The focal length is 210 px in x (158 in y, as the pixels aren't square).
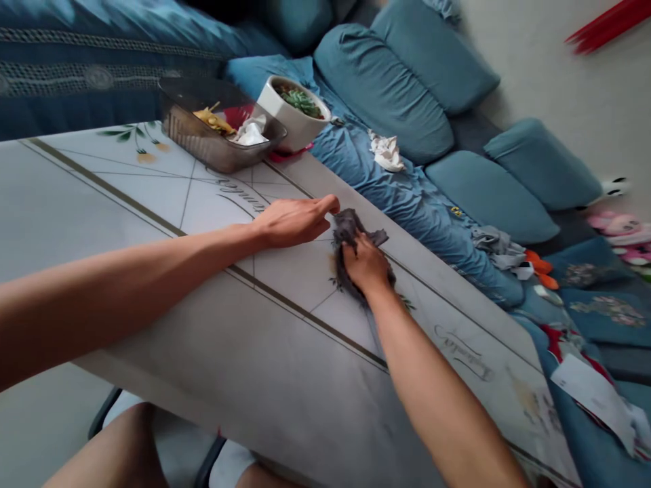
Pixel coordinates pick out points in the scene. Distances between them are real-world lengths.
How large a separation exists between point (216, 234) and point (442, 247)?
1.000 m

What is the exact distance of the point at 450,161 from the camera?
1.258 m

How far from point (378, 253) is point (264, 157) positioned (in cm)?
31.9

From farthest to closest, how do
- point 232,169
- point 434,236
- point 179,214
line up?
point 434,236 → point 232,169 → point 179,214

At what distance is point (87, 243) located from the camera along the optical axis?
0.180 meters

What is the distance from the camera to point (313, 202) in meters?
0.290

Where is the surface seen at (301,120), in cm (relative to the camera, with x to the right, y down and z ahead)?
(-4.3, -28.2, 35.9)

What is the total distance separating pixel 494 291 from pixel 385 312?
110.7cm

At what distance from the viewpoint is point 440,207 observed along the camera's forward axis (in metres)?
1.114

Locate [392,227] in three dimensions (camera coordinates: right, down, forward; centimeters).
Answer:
(17.0, -5.8, 59.0)

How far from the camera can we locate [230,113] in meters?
0.369

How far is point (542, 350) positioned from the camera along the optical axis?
1045 mm

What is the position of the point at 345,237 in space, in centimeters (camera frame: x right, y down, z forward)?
(3.4, -1.6, 40.6)

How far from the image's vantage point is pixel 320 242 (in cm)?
40.2

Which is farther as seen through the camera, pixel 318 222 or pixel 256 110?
pixel 256 110

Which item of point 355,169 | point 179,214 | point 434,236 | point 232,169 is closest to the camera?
point 179,214

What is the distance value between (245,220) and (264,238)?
3.10 inches

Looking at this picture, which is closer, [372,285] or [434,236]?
[372,285]

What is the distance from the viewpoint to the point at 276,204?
11.38 inches

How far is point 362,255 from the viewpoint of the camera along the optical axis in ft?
1.262

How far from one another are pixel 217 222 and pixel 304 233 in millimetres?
128

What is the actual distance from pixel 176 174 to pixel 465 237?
123.2 centimetres
